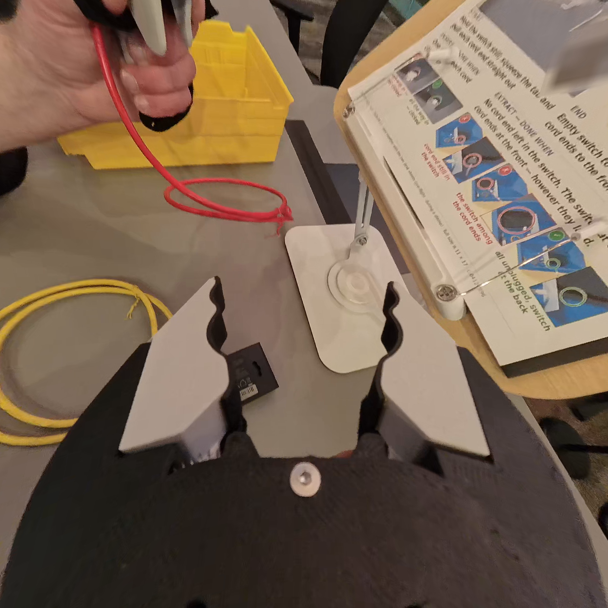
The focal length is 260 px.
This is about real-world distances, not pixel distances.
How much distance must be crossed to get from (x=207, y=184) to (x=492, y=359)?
16.37 inches

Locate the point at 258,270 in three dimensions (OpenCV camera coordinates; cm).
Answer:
(-6.1, -4.5, 34.6)

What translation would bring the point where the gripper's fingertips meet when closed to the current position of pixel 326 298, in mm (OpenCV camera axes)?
(30, 7, 195)

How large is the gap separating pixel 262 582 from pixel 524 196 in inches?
9.06

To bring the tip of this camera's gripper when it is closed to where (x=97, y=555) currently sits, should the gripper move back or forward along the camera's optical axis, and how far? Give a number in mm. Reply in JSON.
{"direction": "back", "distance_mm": 112}

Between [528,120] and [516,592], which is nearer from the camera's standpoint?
[516,592]

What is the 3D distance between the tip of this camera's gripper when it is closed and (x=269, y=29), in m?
1.060

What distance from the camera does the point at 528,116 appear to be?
0.177m

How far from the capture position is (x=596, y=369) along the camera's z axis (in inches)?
5.39

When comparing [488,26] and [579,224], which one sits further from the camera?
[488,26]

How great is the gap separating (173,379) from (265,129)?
1.377 ft

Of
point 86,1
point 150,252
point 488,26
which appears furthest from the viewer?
point 150,252

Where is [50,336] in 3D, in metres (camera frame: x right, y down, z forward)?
(-0.255, 0.033, 0.256)

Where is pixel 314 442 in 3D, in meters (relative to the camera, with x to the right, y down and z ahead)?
(0.011, 0.146, 0.270)

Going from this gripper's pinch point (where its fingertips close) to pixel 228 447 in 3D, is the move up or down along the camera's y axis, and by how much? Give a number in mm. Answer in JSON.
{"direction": "down", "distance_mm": 47}

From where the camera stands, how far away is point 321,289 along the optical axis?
0.351 m

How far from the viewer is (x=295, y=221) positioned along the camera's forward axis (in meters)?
0.400

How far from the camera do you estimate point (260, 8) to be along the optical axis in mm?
846

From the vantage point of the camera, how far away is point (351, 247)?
393 millimetres

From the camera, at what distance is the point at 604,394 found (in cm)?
129.8

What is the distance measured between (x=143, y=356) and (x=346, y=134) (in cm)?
27.1

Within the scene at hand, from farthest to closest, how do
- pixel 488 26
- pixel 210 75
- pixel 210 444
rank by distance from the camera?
pixel 210 75 → pixel 488 26 → pixel 210 444

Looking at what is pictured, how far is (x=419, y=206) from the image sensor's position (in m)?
0.196

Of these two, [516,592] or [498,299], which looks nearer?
[516,592]

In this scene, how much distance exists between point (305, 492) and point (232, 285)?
300 mm

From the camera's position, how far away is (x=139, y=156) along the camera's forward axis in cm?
35.7

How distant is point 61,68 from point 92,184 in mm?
189
